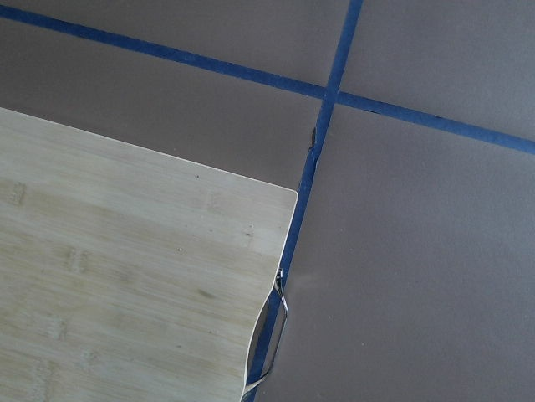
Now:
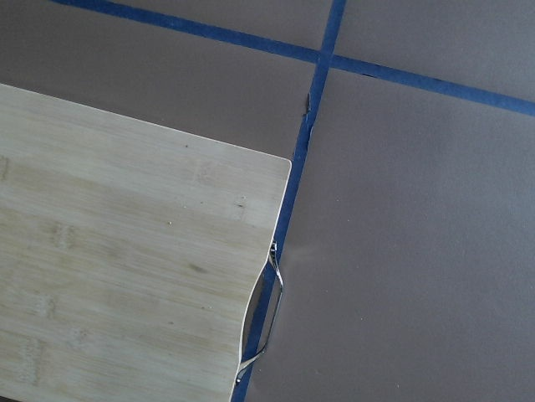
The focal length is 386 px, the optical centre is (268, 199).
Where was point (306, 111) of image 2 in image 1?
[312, 144]
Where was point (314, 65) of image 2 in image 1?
[321, 101]
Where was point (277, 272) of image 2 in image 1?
[282, 298]
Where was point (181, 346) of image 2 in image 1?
[188, 369]
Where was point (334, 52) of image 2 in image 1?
[340, 89]
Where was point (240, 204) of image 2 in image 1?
[248, 233]
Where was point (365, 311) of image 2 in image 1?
[366, 337]
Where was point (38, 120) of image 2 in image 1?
[55, 148]
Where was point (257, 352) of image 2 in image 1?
[262, 375]
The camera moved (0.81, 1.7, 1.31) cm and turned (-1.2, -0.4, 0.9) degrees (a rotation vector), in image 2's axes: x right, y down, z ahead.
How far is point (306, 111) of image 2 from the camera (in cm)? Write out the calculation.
Same point in image 1: (312, 144)
Lens distortion: small
Without the rotation = (312, 144) rotated by (1.2, 0.4, -0.9) degrees = (314, 135)
Shift in y = 135 - 111 = 24 px
Pixels from centre = 135 - 199 = -64 px
Depth = (focal length · move down - pixels from centre · move ahead) / shift = (386 · 1.7 - (-64) · 1.31) / 24 = (656.2 - (-83.84)) / 24 = 740.04 / 24 = 30.8 cm
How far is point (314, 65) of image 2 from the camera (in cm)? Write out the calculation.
Same point in image 1: (321, 101)
Lens distortion: small
Without the rotation = (321, 101) rotated by (1.2, 0.4, -0.9) degrees = (322, 91)
Shift in y = 91 - 65 = 26 px
Pixels from centre = 91 - 199 = -108 px
Depth = (focal length · move down - pixels from centre · move ahead) / shift = (386 · 1.7 - (-108) · 1.31) / 26 = (656.2 - (-141.48)) / 26 = 797.68 / 26 = 30.7 cm
